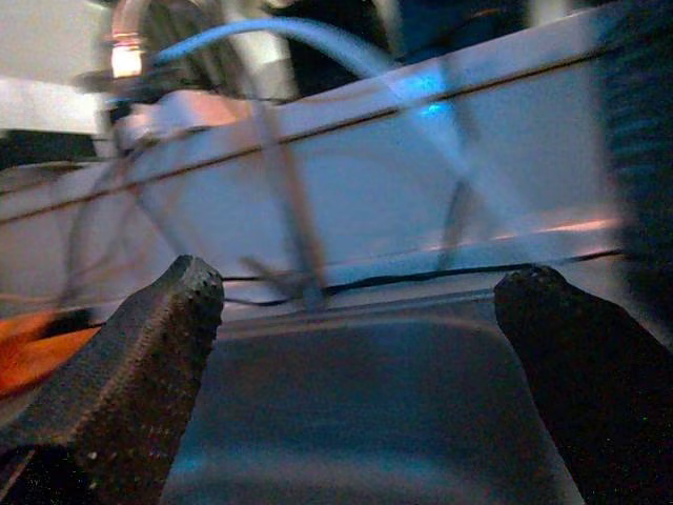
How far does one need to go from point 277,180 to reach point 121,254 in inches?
10.87

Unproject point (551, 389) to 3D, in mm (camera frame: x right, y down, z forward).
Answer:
(42, 28, 82)

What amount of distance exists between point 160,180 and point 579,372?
0.557 m

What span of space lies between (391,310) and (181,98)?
1.120ft

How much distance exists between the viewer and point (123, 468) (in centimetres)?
6.0

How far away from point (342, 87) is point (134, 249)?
0.371 meters

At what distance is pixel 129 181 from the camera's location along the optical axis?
0.557 metres

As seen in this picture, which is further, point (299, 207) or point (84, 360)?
point (299, 207)

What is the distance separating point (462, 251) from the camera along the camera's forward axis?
469 millimetres

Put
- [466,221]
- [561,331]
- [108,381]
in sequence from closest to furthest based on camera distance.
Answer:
[108,381] → [561,331] → [466,221]

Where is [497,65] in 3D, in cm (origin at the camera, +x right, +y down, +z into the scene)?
(15.4, -17.5, 40.2)

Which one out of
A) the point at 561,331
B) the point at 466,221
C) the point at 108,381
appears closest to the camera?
the point at 108,381

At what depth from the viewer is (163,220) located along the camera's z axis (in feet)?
1.866

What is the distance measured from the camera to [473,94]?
41.9 cm

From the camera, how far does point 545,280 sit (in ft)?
0.292

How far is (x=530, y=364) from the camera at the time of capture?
3.56 inches

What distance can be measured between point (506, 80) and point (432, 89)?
0.229 feet

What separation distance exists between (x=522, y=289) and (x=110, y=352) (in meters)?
0.081

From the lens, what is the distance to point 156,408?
0.224 ft

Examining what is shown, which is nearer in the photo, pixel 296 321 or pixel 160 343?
pixel 160 343

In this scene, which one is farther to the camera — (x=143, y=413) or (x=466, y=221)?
(x=466, y=221)

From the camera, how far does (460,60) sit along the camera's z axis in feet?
1.342

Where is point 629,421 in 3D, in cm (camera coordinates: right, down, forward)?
(4.4, 2.6, 6.3)
